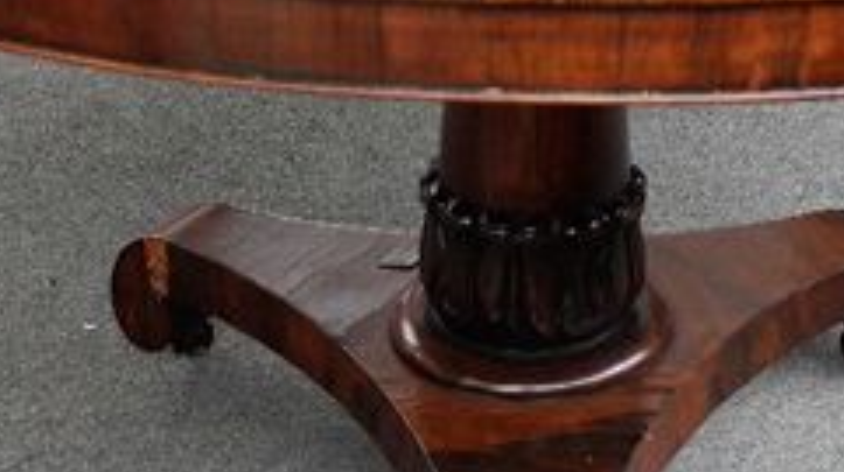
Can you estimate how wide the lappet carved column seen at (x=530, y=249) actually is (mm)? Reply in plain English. To fit around the lappet carved column seen at (x=530, y=249), the fingers should spread 195 mm.
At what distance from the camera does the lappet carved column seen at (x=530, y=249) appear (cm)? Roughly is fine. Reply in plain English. The camera sees the lappet carved column seen at (x=530, y=249) at a depth of 255 cm.
